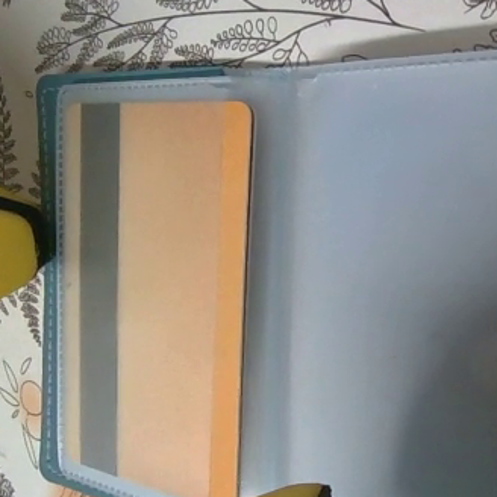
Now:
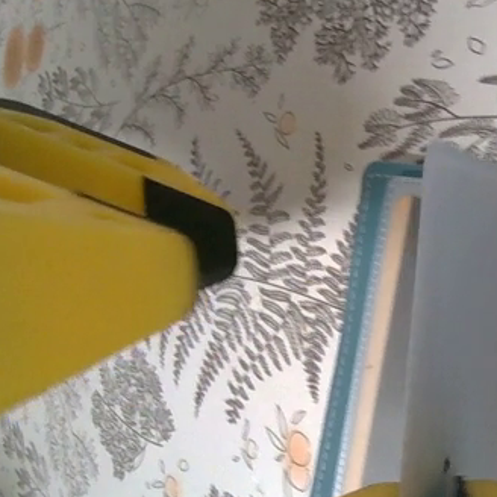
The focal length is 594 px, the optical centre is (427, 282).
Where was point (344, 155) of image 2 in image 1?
[23, 82]
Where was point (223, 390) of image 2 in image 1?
out of view
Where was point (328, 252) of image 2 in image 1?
[24, 187]
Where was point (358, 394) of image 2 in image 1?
[63, 319]
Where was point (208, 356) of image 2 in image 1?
out of view
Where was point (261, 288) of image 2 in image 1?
out of view
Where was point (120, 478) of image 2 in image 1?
out of view
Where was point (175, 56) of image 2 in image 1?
out of view
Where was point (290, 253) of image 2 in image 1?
out of view
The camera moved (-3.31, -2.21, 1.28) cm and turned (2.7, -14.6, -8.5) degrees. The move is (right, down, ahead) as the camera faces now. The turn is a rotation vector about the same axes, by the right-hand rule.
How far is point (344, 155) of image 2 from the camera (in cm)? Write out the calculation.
Match in image 1: (23, 82)
Lens distortion: too large to triangulate
Depth by eye ≈ 16.8 cm
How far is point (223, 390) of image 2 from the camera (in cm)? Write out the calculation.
Match in image 1: out of view, so can't triangulate
Depth by eye ≈ 20.3 cm
